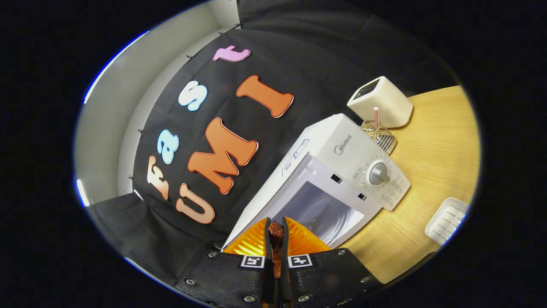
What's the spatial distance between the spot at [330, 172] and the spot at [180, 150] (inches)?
~31 in
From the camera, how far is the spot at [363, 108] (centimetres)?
~35 cm
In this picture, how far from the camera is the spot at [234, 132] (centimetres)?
~63 cm
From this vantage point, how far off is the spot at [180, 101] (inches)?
~25 in
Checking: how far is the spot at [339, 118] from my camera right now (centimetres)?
~17 cm
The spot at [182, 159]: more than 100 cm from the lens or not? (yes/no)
no
